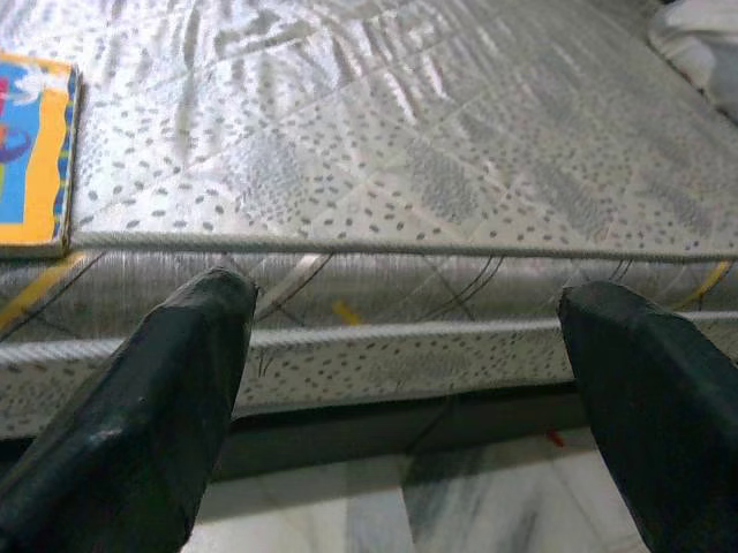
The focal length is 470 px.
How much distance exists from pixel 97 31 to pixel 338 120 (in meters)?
0.23

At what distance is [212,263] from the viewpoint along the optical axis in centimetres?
30.5

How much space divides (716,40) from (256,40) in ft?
2.61

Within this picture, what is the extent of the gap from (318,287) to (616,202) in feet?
1.12

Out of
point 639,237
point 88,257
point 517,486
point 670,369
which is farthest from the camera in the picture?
point 517,486

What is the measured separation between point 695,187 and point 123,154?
0.62 m

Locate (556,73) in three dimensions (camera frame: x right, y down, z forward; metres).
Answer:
(0.272, -0.286, 0.674)

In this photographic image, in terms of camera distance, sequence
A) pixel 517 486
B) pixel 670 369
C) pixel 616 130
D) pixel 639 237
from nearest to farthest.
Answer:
pixel 670 369, pixel 639 237, pixel 616 130, pixel 517 486

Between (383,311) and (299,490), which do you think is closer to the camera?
(383,311)

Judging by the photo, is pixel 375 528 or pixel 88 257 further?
pixel 375 528

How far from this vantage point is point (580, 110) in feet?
2.02

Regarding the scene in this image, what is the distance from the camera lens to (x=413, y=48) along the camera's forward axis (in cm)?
58.4

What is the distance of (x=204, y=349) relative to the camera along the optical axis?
0.07 m

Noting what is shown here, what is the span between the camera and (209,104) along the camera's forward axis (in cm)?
40.2

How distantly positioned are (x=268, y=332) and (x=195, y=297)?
0.883ft

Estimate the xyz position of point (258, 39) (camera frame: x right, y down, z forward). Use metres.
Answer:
(-0.115, -0.245, 0.495)

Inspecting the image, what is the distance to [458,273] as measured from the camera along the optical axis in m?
0.37

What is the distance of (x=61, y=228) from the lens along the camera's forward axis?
27.9 cm

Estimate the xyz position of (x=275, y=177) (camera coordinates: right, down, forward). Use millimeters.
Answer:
(-72, -72, 363)

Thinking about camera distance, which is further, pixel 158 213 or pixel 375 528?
pixel 375 528

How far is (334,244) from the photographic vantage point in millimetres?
337

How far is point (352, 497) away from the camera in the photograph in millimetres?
641

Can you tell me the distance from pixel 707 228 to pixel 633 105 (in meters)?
0.26
